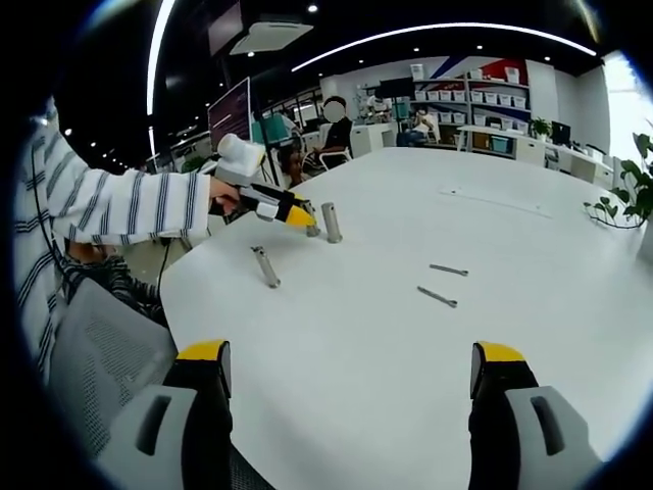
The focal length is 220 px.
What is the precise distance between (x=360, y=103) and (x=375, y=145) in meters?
2.64

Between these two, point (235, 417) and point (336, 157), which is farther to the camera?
point (336, 157)

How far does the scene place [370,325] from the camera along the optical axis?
0.21m

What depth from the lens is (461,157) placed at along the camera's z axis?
0.73m

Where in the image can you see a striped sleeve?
(113, 209)

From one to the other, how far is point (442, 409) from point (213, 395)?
6.40 inches

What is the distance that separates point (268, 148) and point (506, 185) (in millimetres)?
1788

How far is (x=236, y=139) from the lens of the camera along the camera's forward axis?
0.26m

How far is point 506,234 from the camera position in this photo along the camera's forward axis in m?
0.29

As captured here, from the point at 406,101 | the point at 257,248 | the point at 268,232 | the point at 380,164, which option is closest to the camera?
the point at 257,248

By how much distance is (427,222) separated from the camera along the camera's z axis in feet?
1.18

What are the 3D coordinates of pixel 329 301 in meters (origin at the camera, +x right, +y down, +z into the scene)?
(-0.014, 0.062, 0.252)

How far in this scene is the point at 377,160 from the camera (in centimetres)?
81.1

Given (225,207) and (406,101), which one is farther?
(406,101)

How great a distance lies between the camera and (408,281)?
255mm

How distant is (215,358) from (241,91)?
0.76 meters

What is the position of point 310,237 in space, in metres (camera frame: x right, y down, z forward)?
(-0.054, -0.022, 0.387)

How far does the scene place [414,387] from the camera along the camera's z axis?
0.15 m
